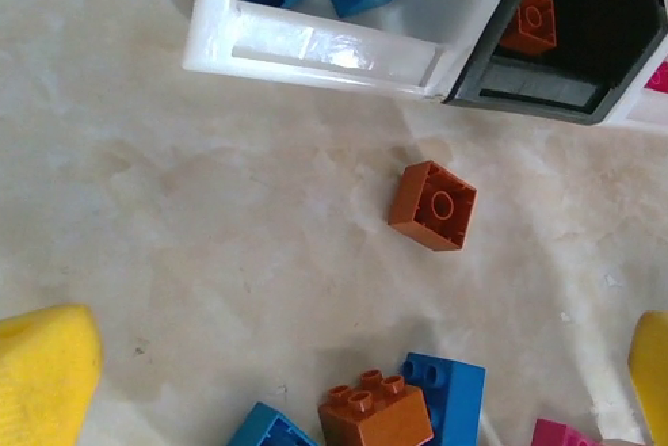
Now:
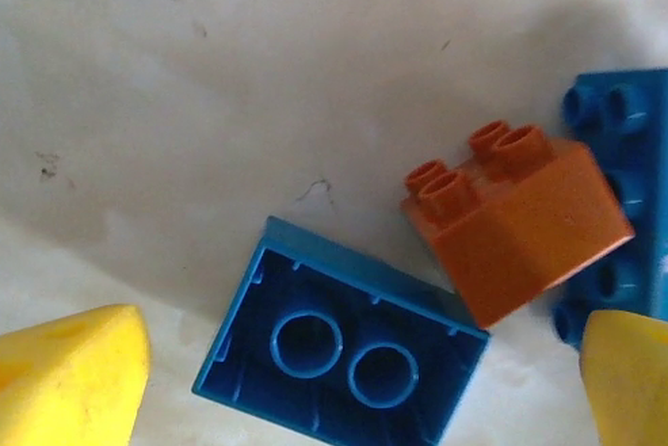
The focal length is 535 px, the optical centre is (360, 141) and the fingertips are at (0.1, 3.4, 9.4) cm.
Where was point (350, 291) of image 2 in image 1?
out of view
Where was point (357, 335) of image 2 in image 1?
out of view
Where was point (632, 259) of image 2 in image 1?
out of view
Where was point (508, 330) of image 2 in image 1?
out of view
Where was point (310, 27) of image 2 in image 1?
[298, 300]
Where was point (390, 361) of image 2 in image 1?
out of view
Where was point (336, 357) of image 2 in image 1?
out of view
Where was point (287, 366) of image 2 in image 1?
out of view
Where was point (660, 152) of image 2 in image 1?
[447, 400]
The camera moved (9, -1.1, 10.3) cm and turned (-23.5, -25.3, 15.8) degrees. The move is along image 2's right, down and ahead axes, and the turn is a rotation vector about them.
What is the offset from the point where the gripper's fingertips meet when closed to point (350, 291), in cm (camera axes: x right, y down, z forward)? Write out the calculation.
In image 1: out of view, so can't triangulate
Estimated depth ≈ 10.8 cm
Right of the camera = (x − centre x) × depth ÷ focal length = (350 − 360) × 10.8 ÷ 535 = -0.2 cm
Down from the camera = (y − centre y) × depth ÷ focal length = (291 − 141) × 10.8 ÷ 535 = 3.0 cm
Offset = (right, down, depth) − fingertips = (-0.2, 3.0, 10.8) − (0.1, 3.4, 9.4) = (-0.3, -0.4, 1.4) cm
Between the fingers? maybe
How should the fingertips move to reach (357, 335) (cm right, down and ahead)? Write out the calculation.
In image 1: out of view, so can't triangulate
Estimated depth ≈ 10.4 cm
Right of the camera = (x − centre x) × depth ÷ focal length = (357 − 360) × 10.4 ÷ 535 = -0.1 cm
Down from the camera = (y − centre y) × depth ÷ focal length = (335 − 141) × 10.4 ÷ 535 = 3.8 cm
Offset = (right, down, depth) − fingertips = (-0.1, 3.8, 10.4) − (0.1, 3.4, 9.4) = (-0.2, 0.4, 1.0) cm
Between the fingers? maybe
